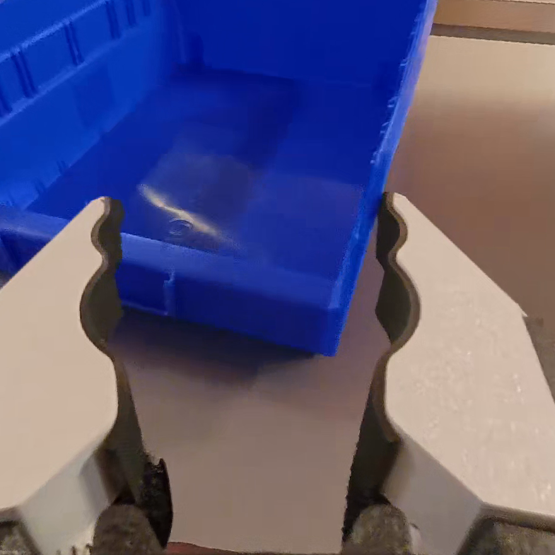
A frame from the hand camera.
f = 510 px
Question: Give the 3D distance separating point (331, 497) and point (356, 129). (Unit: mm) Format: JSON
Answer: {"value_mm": 252}

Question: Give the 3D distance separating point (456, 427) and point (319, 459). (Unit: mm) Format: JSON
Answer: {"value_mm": 124}

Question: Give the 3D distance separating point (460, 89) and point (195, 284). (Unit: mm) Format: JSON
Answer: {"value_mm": 325}

